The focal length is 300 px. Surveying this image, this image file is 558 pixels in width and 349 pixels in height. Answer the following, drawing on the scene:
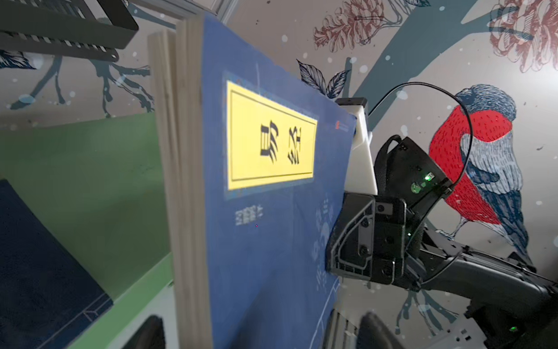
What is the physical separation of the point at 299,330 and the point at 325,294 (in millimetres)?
57

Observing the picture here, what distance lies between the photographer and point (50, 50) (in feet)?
1.097

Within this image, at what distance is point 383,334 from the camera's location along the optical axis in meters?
0.086

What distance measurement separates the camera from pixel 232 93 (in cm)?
7.7

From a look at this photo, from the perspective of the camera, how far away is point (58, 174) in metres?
0.288

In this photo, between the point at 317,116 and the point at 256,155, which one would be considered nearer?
the point at 256,155

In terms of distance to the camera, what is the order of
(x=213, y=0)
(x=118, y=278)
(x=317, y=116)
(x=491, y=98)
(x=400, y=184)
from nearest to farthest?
(x=317, y=116)
(x=118, y=278)
(x=400, y=184)
(x=491, y=98)
(x=213, y=0)

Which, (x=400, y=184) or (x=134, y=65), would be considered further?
(x=134, y=65)

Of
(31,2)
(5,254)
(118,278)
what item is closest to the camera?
(5,254)

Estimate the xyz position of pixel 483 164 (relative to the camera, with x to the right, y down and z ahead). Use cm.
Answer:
(44.8, -2.3, 69.4)

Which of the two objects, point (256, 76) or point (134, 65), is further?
point (134, 65)

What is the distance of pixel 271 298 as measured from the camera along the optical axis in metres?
0.115

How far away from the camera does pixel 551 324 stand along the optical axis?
408 millimetres

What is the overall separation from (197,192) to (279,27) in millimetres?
776

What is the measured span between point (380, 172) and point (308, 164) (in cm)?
21.6

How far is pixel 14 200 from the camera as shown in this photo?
0.733 feet

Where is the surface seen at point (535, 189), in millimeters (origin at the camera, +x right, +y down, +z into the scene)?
(545, 28, 684)

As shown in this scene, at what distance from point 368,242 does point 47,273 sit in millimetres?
247

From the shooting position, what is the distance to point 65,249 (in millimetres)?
229

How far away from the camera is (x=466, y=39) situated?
63.9 cm

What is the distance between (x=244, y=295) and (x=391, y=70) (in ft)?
2.324

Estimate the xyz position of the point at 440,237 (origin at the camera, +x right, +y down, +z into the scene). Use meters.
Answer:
(0.207, 0.075, 0.411)

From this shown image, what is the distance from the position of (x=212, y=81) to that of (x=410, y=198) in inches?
11.96
